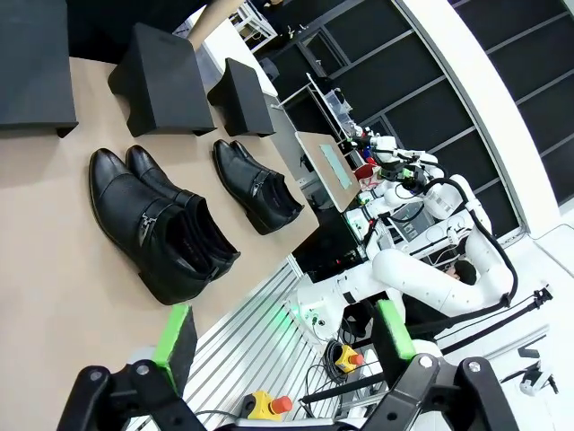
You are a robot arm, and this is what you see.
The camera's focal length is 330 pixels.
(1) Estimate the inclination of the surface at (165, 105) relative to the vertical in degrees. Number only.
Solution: 76
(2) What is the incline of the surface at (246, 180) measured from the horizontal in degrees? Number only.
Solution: 56
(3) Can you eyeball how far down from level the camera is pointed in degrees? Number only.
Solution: 22
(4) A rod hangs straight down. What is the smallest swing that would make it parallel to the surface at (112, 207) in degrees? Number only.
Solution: 27
